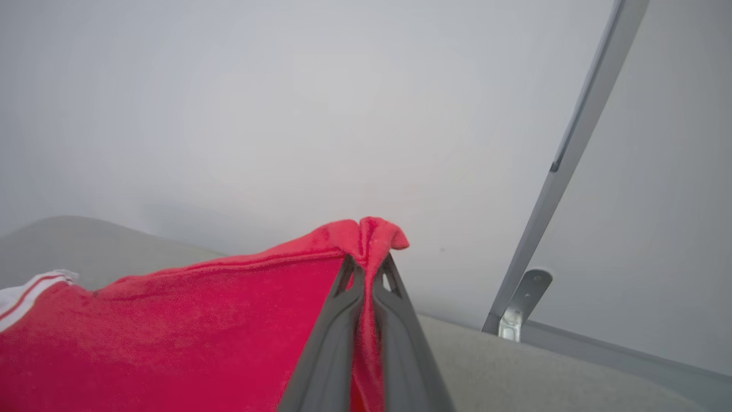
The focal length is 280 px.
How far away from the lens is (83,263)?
0.458 m
